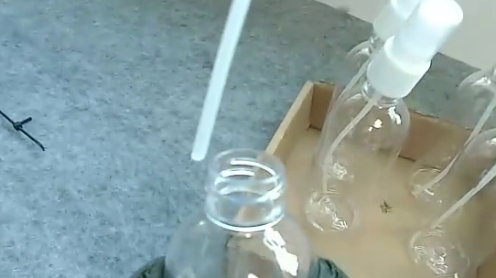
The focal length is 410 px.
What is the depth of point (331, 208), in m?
0.28
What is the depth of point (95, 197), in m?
0.27
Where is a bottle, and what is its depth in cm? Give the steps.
Position in the image: (364, 135)
Endpoints: (347, 96), (408, 124)
Span in the image = √((408 - 347)² + (124 - 96)²) = 67 px
Real span ≈ 3.4 cm
Depth = focal length × real span / span in the image = 410 × 3.4 / 67 = 20.8 cm
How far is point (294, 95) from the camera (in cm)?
36.2
